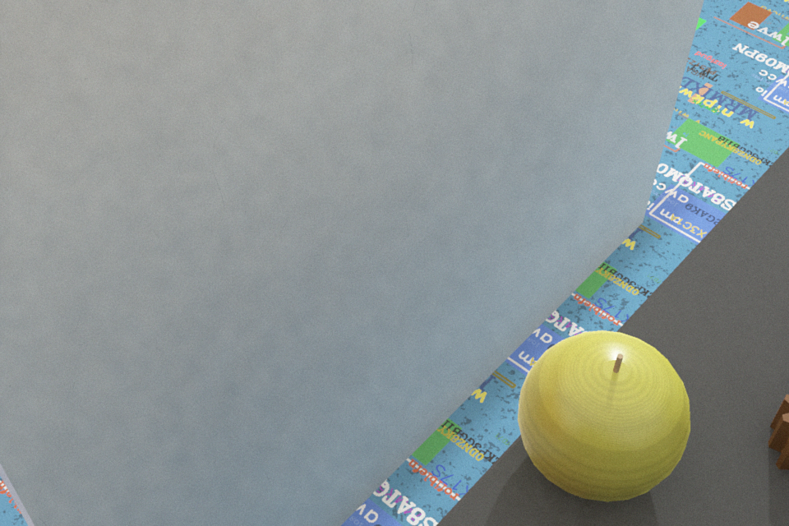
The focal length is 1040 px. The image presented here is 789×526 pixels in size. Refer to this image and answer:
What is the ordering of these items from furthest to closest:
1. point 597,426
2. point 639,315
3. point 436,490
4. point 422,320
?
1. point 436,490
2. point 422,320
3. point 639,315
4. point 597,426

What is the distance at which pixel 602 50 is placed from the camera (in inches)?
48.47

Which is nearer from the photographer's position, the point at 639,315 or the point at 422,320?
the point at 639,315

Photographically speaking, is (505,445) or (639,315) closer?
(639,315)

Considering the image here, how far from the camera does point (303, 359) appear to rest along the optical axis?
1052mm

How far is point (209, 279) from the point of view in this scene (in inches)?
33.43

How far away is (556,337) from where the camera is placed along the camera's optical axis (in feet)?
5.215

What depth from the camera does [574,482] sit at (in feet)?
1.426

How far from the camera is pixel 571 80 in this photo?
3.961ft

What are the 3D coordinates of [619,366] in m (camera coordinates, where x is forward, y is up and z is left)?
(0.426, -0.042, -0.092)

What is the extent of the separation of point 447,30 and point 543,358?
54.4cm

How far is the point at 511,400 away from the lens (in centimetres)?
151.5

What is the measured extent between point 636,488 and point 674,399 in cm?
4.0

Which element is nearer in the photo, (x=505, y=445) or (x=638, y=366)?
(x=638, y=366)

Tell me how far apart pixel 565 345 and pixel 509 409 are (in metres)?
1.074

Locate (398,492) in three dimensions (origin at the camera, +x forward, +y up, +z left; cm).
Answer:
(141.7, -31.2, -0.5)

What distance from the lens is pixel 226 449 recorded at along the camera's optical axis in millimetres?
1024

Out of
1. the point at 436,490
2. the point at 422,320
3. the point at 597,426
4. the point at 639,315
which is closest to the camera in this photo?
the point at 597,426

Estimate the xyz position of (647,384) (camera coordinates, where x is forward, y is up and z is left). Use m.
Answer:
(0.428, -0.050, -0.104)

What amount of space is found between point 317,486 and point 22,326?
0.613m

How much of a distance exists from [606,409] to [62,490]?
56.5 centimetres

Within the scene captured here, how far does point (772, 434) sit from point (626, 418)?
10.2cm

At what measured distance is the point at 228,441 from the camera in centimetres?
101.9
